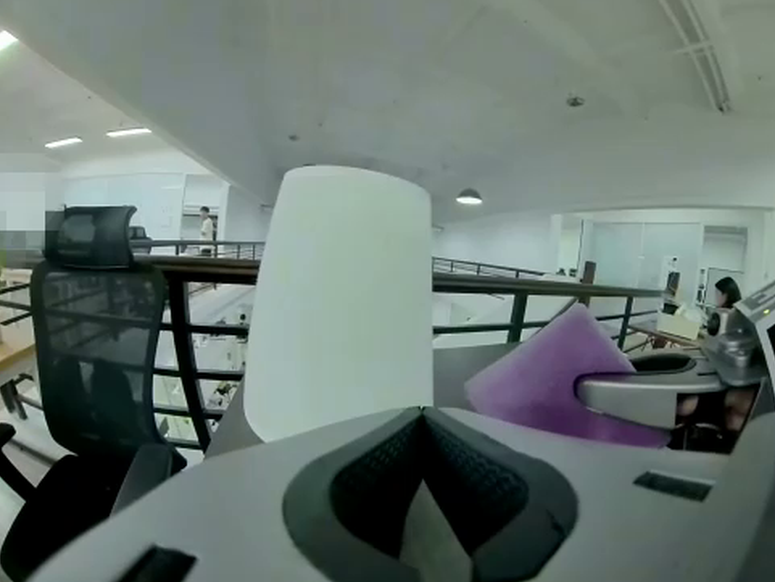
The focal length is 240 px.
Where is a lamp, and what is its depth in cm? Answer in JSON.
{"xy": [343, 299], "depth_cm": 13.1}
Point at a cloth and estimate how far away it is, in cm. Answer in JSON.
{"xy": [550, 374], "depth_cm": 17.5}
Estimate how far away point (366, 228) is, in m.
0.137
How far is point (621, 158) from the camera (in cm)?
278.2
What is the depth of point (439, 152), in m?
4.635
